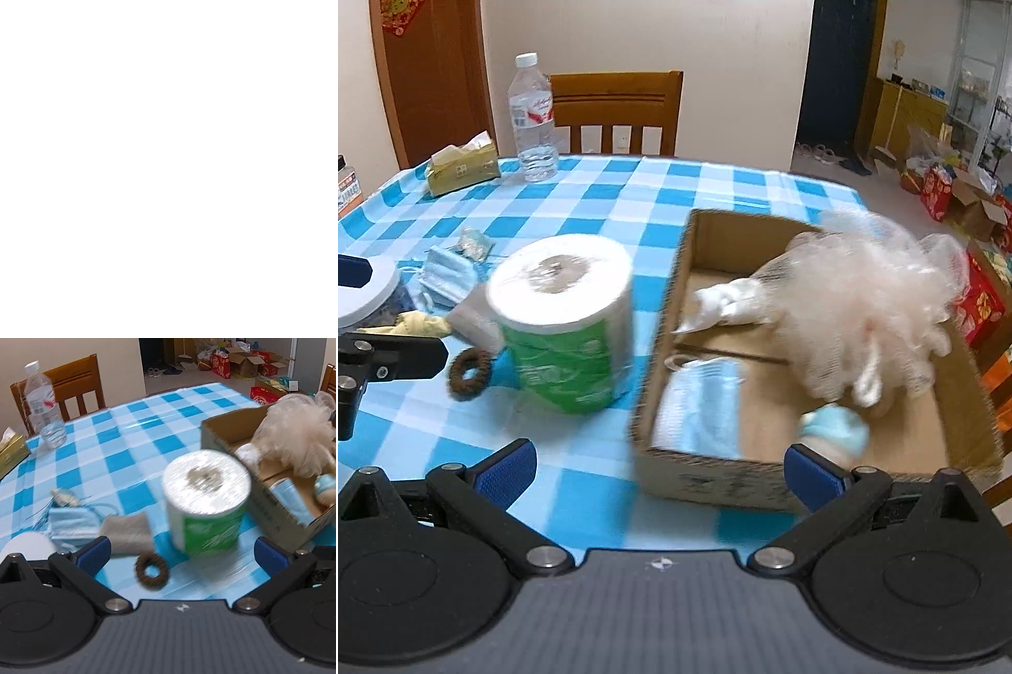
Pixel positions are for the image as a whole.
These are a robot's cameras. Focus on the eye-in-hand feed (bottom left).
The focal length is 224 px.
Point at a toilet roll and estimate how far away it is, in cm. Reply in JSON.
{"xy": [206, 500], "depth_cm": 22.6}
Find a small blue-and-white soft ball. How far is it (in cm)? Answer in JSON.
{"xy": [326, 489], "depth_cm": 29.2}
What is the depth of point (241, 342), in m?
3.132
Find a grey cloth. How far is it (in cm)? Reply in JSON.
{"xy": [128, 533], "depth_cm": 29.1}
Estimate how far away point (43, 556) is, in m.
0.214
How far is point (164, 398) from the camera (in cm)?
64.8
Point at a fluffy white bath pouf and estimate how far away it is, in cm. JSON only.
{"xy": [296, 434], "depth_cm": 31.9}
